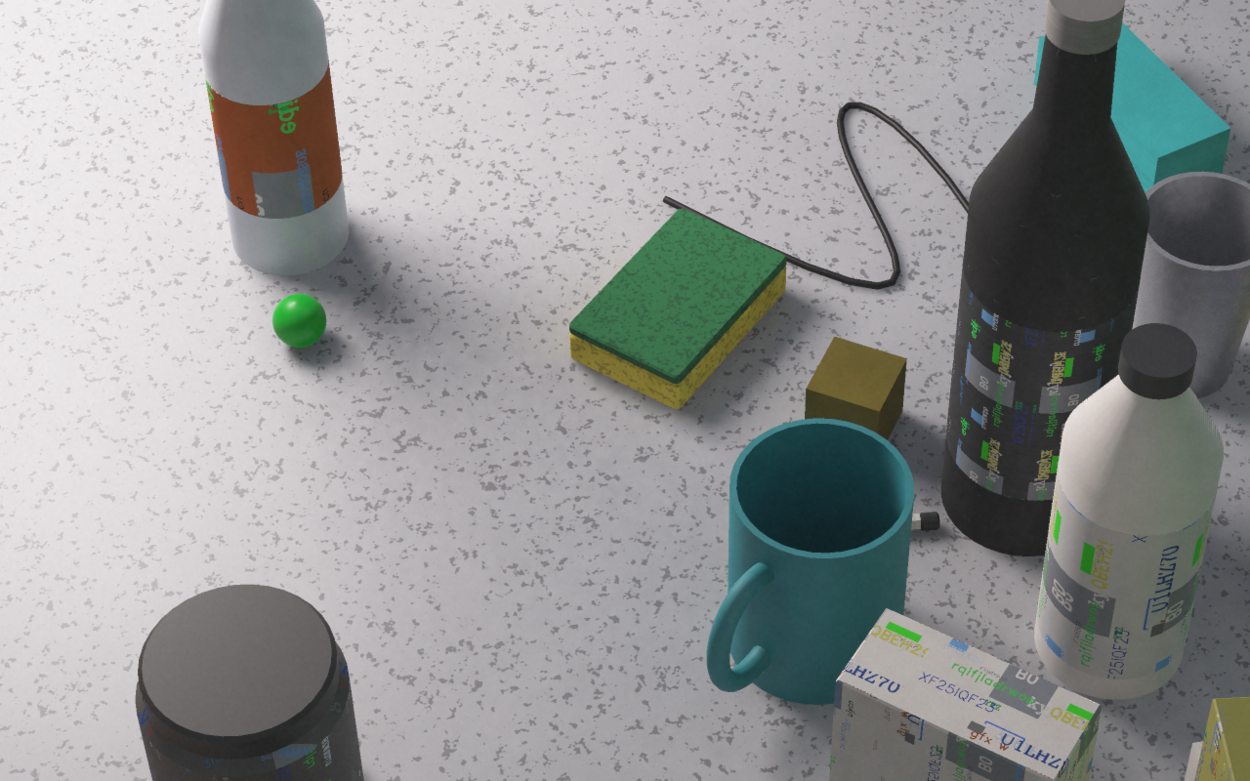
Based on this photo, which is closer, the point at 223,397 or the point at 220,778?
the point at 220,778

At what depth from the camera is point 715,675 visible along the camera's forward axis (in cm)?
123.5

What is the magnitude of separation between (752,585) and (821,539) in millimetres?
107

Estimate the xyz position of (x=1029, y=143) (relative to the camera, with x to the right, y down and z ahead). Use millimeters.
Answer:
(166, -101, 1189)

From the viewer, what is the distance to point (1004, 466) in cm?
129.7

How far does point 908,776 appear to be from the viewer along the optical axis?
43.06 inches

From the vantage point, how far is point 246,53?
1365 mm

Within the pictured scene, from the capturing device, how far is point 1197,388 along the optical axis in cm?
139.6

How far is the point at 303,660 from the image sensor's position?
3.874ft

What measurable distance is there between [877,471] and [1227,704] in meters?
0.234

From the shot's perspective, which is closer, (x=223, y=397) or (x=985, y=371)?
(x=985, y=371)

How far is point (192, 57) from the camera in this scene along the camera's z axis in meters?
1.584

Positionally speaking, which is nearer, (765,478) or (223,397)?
(765,478)

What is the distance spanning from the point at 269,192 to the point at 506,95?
0.601ft

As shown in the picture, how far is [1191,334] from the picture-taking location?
1.363 metres

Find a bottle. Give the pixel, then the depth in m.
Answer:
[1129, 522], 1.195 m

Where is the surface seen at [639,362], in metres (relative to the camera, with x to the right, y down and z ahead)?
(0.007, -0.013, 1.394)

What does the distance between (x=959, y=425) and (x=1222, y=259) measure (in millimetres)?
179
